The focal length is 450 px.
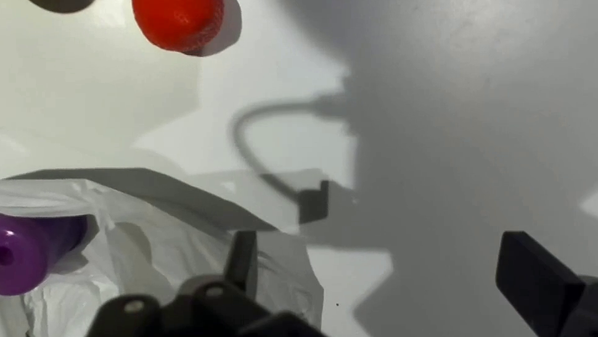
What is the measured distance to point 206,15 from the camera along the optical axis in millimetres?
216

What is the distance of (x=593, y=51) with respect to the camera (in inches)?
10.60

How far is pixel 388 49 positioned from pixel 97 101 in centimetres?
17.4

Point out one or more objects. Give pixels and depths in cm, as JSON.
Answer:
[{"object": "bag", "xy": [175, 249], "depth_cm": 21.2}]

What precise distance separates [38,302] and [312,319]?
0.19m

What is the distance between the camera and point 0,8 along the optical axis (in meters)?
0.25

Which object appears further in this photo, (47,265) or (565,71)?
(565,71)

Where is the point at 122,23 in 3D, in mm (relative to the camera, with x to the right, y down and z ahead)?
(-99, -82, 257)

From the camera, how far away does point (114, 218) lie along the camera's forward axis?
220 millimetres

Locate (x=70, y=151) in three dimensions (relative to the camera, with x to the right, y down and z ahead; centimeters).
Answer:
(-14.0, -1.0, 27.7)

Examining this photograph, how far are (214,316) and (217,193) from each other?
0.19 m

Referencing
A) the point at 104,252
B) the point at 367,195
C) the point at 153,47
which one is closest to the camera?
the point at 104,252

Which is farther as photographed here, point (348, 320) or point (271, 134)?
point (348, 320)

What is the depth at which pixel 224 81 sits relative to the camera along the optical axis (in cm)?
26.8

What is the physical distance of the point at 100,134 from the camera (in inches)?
10.82

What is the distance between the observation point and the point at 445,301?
317mm

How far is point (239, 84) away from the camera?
26.9 centimetres

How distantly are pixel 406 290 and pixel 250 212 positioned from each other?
0.12 m
